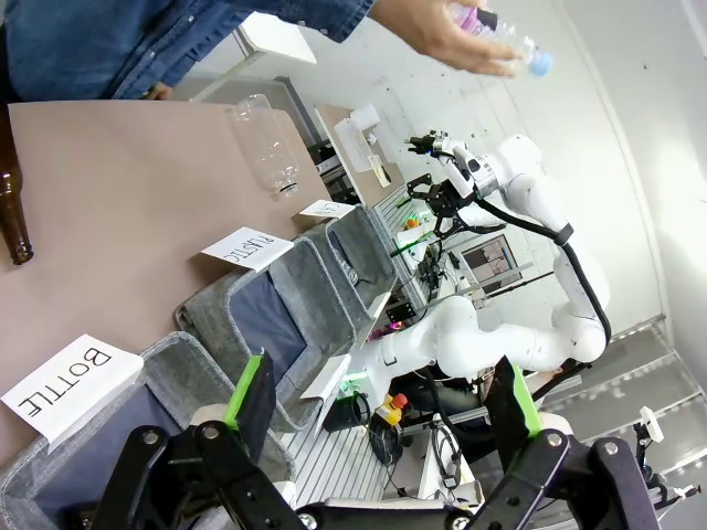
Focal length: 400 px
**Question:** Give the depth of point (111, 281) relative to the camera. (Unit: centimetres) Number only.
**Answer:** 43.2

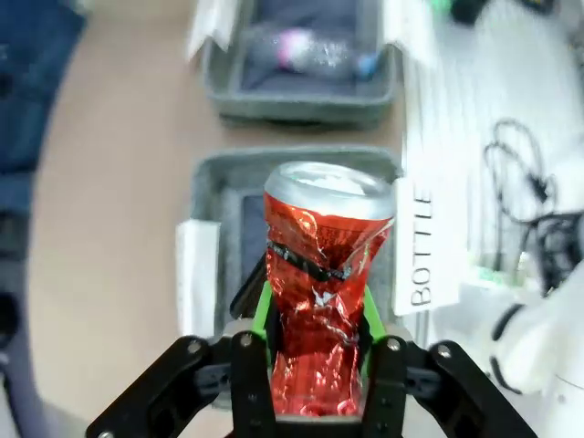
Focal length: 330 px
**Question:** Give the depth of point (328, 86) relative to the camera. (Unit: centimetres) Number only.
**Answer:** 41.8

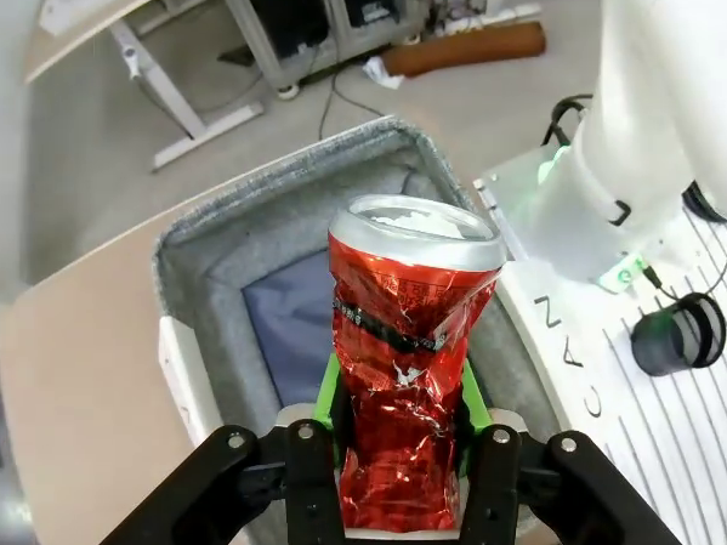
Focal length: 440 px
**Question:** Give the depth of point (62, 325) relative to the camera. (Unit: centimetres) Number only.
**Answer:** 41.4

